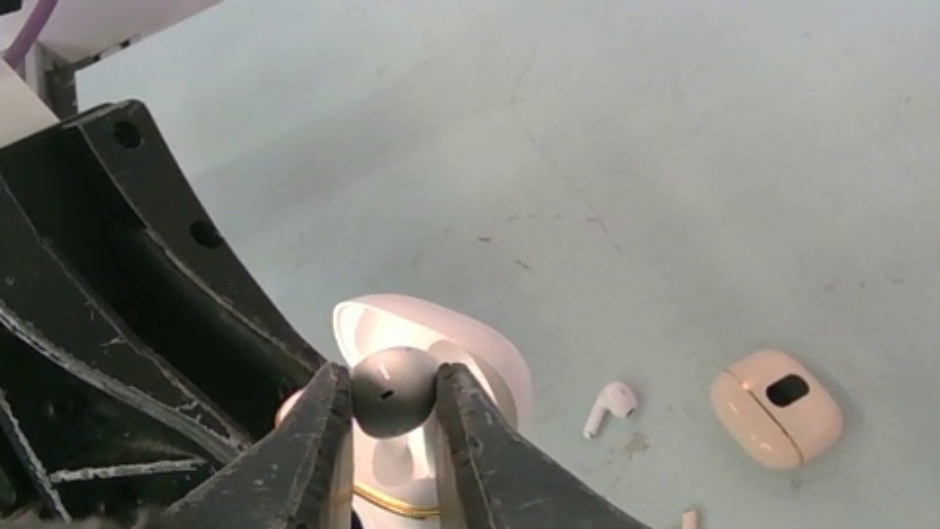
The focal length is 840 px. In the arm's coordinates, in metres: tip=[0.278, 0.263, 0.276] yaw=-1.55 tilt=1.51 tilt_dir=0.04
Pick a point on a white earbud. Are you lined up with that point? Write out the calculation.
White earbud: pixel (617, 403)
Going straight down, the gripper lands at: (393, 379)
Gap right in the picture ~ 0.038 m
Gap up in the picture ~ 0.119 m (measured in the arm's xy plane; from this camera angle, the point appears below the landing spot)
Picture right, in the arm's axes = (cos(yaw), sin(yaw)) = (cos(-1.55), sin(-1.55)) = (0.021, -1.000)
Picture up, in the arm's axes = (-sin(yaw), cos(yaw)) = (1.000, 0.021)
Move = gap right * picture right + gap up * picture up = 0.038 * (0.021, -1.000) + 0.119 * (1.000, 0.021) = (0.120, -0.036) m
Goal = tip + move = (0.278, 0.263) + (0.120, -0.036) = (0.398, 0.227) m
Length of the move = sqrt(0.120**2 + (-0.036)**2) = 0.125 m
Lined up (within 0.02 m)? 0.125 >= 0.02, so no
